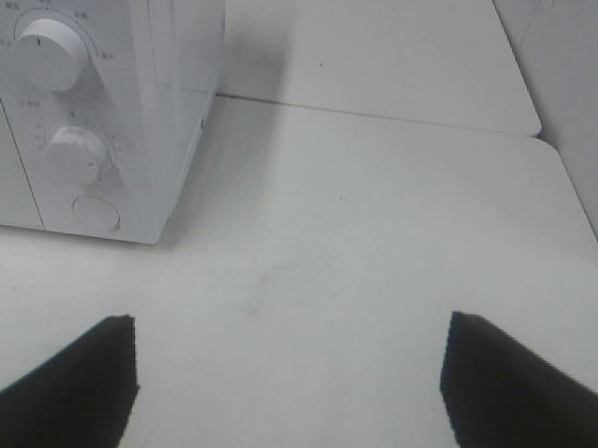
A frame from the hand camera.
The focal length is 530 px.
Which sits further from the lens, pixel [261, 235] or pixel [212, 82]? pixel [212, 82]
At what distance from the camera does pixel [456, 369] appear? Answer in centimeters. 11.5
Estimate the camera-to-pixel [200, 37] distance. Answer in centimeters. 47.1
